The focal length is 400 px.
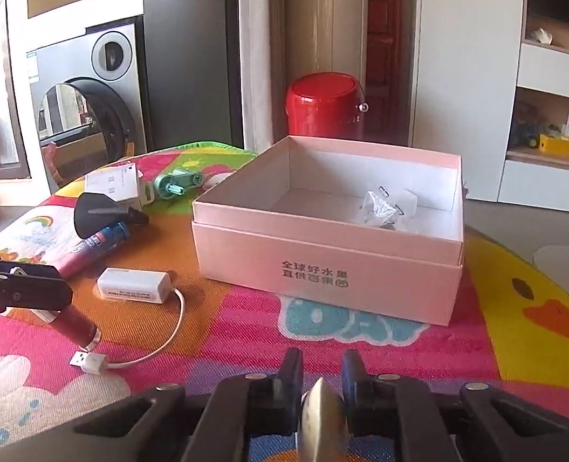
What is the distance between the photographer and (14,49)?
1376 mm

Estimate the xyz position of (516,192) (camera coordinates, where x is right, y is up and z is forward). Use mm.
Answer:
(1058, 195, 1626)

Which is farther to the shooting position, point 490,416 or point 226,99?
point 226,99

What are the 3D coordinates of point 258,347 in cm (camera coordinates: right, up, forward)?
(-1.8, -7.7, 25.8)

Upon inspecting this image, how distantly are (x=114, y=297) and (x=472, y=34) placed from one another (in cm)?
163.9

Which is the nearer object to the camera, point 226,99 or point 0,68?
point 226,99

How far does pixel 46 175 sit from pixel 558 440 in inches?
76.99

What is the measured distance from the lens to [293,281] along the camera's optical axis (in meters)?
0.294

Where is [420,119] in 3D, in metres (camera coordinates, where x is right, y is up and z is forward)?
(0.571, 0.486, 1.608)

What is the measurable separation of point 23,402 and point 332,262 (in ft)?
0.774

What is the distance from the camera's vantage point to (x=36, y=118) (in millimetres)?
1455

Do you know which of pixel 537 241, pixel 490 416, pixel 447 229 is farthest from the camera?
pixel 537 241

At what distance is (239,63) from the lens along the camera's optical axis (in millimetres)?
1237

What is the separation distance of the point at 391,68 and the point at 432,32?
0.337 m

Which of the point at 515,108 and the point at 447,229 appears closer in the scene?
the point at 447,229

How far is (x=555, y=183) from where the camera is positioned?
155.2cm

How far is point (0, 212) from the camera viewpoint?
5.935 ft

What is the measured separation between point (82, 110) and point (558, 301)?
5.156 feet

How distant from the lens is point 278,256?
289 mm

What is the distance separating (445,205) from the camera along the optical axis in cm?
41.5

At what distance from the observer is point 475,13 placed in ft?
4.356

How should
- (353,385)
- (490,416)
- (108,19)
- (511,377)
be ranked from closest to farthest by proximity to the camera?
(490,416), (353,385), (511,377), (108,19)

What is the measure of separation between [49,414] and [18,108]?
1843mm
